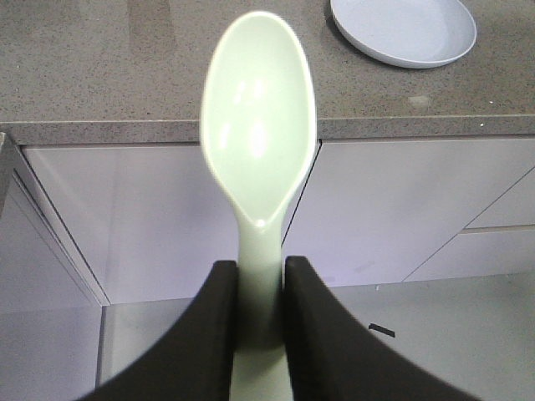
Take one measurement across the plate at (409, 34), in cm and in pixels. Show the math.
True span: about 20.6 cm
Endpoints: (343, 34), (476, 34)
Apparent span = 476 - 343 = 133 px
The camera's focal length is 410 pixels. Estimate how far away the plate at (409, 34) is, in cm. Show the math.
Distance from the camera = focal length * true span / apparent span = 410 * 20.6 / 133 = 63.5 cm
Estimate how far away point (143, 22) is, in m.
0.596
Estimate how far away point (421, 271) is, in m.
1.146
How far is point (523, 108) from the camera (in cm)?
58.3
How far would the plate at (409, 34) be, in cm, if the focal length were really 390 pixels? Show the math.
Distance from the camera = focal length * true span / apparent span = 390 * 20.6 / 133 = 60.4 cm
